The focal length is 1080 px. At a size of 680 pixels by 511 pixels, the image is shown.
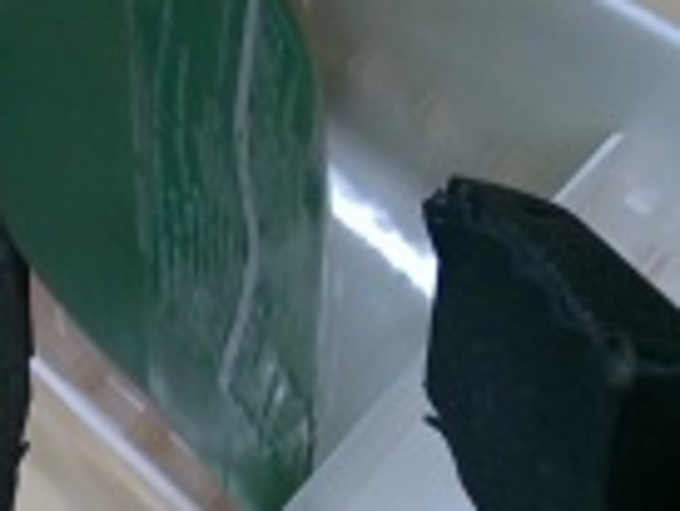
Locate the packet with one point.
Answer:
[146,57]

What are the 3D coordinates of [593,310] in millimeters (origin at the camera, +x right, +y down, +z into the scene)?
(18, 4, 83)

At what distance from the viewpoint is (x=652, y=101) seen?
0.873ft

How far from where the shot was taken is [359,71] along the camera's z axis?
13.05 inches

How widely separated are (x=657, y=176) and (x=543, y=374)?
211 mm

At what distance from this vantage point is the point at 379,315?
31.7 cm

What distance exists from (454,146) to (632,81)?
0.231ft

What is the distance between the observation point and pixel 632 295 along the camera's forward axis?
8.5 cm

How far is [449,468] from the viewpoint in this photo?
0.986 feet

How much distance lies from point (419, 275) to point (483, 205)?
0.730ft

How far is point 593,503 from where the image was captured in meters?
0.080

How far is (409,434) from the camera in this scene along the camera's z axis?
0.997 feet

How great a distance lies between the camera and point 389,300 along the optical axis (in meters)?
0.319

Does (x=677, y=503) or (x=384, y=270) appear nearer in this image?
(x=677, y=503)

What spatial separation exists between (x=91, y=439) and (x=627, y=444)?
0.247m

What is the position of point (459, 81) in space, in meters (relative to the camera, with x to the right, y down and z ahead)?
(0.032, -0.049, 0.309)

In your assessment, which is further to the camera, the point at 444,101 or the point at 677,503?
the point at 444,101

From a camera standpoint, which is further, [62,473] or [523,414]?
[62,473]
